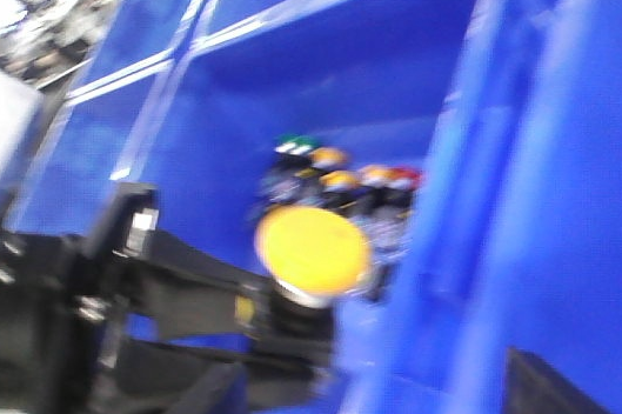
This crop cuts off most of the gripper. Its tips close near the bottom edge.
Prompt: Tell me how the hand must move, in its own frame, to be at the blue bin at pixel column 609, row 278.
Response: The gripper should go 0.106 m right, 0.033 m down and 0.133 m forward.

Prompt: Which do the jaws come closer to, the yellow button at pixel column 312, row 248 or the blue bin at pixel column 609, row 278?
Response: The yellow button, it's closer.

